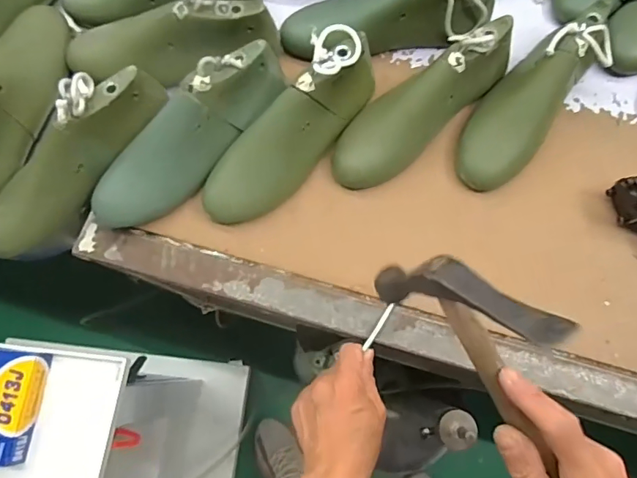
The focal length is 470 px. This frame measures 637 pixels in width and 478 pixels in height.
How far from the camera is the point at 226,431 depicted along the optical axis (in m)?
1.08

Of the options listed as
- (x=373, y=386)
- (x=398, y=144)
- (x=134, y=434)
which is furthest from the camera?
(x=134, y=434)

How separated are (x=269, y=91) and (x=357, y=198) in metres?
0.16

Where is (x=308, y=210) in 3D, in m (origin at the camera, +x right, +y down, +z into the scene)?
(-0.010, -0.032, 0.516)

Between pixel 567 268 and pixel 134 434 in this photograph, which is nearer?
pixel 567 268

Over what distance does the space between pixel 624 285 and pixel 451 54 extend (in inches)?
11.60

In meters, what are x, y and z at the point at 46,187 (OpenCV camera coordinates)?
(-0.289, -0.056, 0.505)

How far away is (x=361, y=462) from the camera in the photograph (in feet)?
1.31

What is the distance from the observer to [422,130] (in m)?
0.50

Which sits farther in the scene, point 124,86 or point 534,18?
point 534,18

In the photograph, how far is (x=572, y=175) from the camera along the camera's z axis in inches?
19.73

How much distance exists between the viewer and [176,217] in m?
0.52

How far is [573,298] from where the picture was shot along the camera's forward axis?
47.2 centimetres

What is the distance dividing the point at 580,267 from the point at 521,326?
303mm

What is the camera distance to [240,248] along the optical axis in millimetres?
510

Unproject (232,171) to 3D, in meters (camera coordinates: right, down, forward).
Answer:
(-0.091, -0.072, 0.495)

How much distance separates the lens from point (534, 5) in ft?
1.84

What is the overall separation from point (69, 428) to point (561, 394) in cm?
54.6

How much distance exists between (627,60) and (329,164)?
37.0cm

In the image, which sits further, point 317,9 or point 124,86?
point 317,9

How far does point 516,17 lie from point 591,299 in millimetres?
361

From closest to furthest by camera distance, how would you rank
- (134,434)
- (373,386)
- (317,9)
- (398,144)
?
(373,386) < (398,144) < (317,9) < (134,434)

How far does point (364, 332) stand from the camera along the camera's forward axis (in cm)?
47.5
